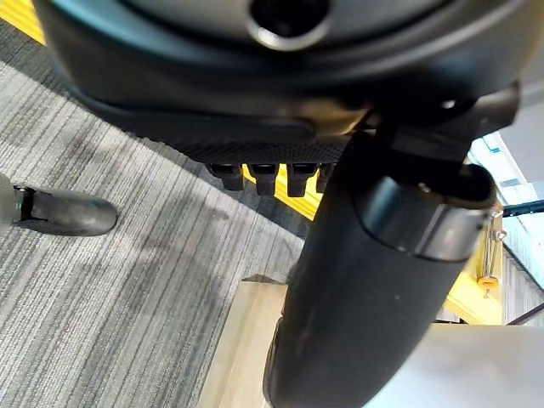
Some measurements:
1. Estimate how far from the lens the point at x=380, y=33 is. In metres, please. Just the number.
0.041
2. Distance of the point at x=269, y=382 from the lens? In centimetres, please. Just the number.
10.2
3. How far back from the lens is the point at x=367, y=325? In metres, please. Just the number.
0.071
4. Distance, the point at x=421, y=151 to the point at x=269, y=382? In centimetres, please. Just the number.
9.9
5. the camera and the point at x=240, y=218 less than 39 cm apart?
Nope.
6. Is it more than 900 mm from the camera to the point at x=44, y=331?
Nope.
